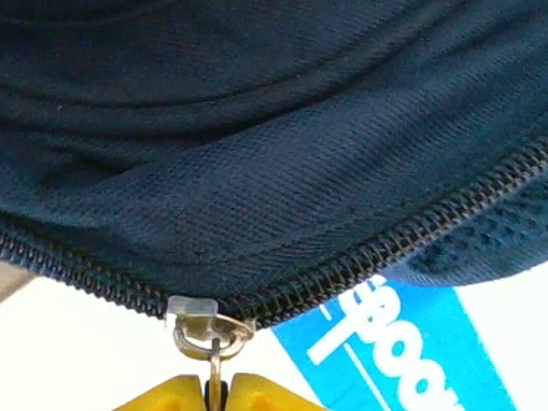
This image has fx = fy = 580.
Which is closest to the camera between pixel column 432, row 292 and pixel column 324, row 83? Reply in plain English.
Pixel column 324, row 83, it seems.
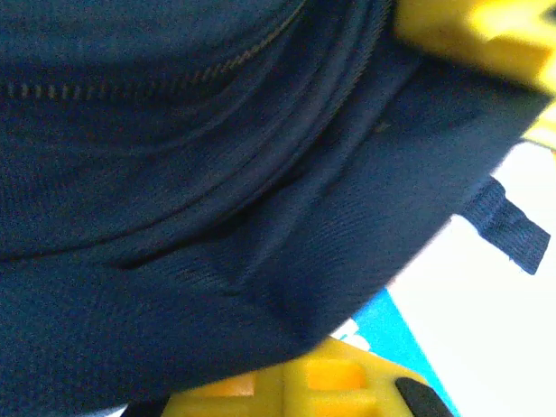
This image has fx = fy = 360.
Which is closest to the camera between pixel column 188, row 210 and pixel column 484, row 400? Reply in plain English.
Pixel column 188, row 210, it seems.
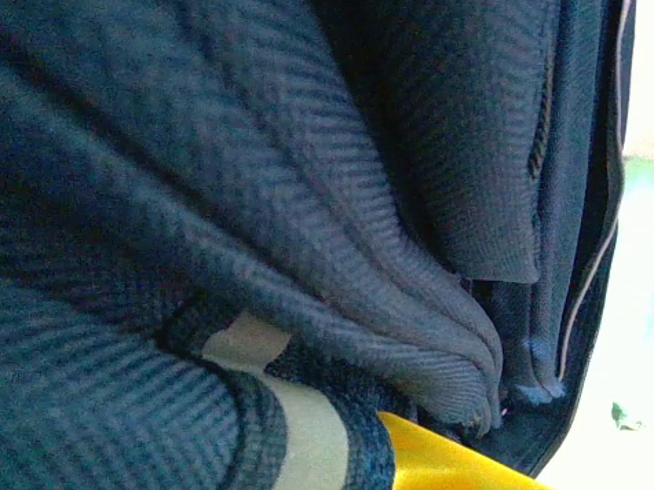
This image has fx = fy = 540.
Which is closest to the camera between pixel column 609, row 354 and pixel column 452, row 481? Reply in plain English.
Pixel column 452, row 481, it seems.
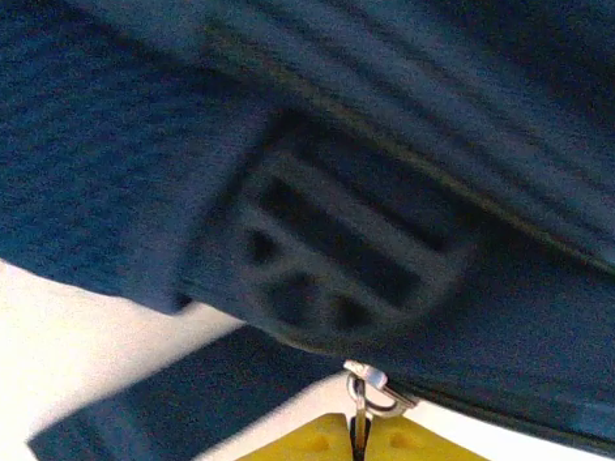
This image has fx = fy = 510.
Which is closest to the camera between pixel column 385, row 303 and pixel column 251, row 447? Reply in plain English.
Pixel column 385, row 303, it seems.
